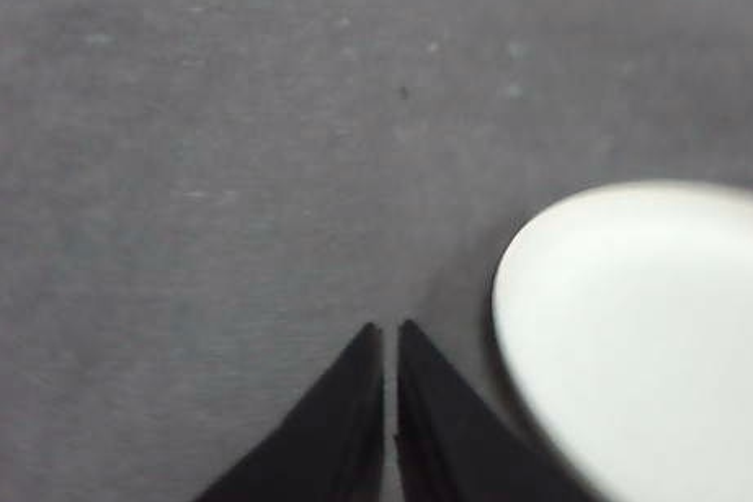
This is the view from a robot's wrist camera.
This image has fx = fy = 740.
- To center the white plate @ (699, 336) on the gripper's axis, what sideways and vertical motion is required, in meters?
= right: 0.126 and down: 0.102
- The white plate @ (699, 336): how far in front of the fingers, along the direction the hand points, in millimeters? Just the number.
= 158
